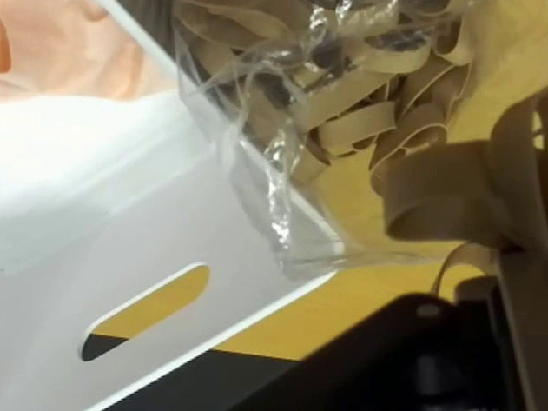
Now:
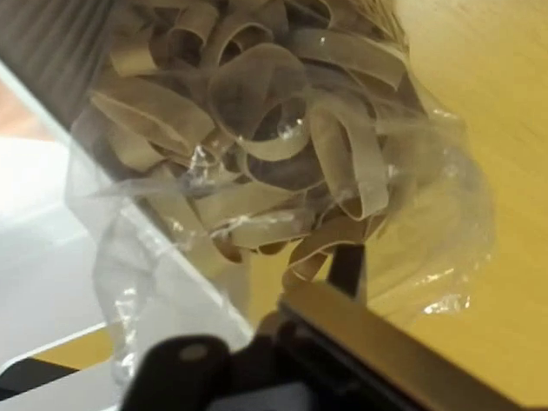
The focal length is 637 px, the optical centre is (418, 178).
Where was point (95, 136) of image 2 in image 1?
[182, 51]
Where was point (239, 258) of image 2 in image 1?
[328, 161]
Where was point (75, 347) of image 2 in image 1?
[139, 316]
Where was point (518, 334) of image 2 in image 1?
out of view
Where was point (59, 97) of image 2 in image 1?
[143, 16]
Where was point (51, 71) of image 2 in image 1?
out of view
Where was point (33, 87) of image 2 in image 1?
[123, 4]
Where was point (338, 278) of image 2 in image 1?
on the gripper
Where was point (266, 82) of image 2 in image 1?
out of view
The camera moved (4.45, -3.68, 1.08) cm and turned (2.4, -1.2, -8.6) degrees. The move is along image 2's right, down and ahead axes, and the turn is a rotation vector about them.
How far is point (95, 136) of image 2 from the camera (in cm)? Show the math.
In image 1: (182, 51)
Lens distortion: small
With the camera's turn undone = (182, 51) rotated by (-2.4, 1.2, 8.6) degrees = (218, 47)
Shift in x = 218 − 95 = 123 px
Pixels from centre = 218 − 418 = -200 px
Depth = (focal length × move right − pixels from centre × move ahead) ÷ shift = (637 × 4.45 − (-200) × 1.08) ÷ 123 = (2834.65 − (-216)) ÷ 123 = 3050.65 ÷ 123 = 24.8 cm
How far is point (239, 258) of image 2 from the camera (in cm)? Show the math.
In image 1: (328, 161)
Lens distortion: small
With the camera's turn undone = (328, 161) rotated by (-2.4, 1.2, 8.6) degrees = (343, 175)
Shift in x = 343 − 239 = 104 px
Pixels from centre = 343 − 418 = -75 px
Depth = (focal length × move right − pixels from centre × move ahead) ÷ shift = (637 × 4.45 − (-75) × 1.08) ÷ 104 = (2834.65 − (-81)) ÷ 104 = 2915.65 ÷ 104 = 28.0 cm
